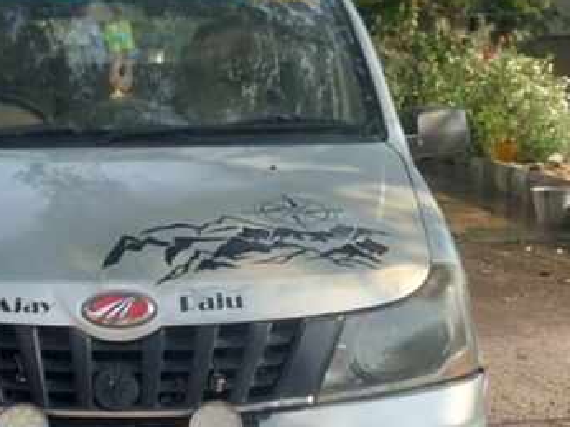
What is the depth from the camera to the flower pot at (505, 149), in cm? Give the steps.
Edges: (488, 151), (519, 151)
True size across the view: about 31.6 cm
Apparent size = 519 - 488 = 31 px
Focal length: about 1450 px
Depth = focal length * true size / apparent size = 1450 * 31.6 / 31 = 1478.1 cm
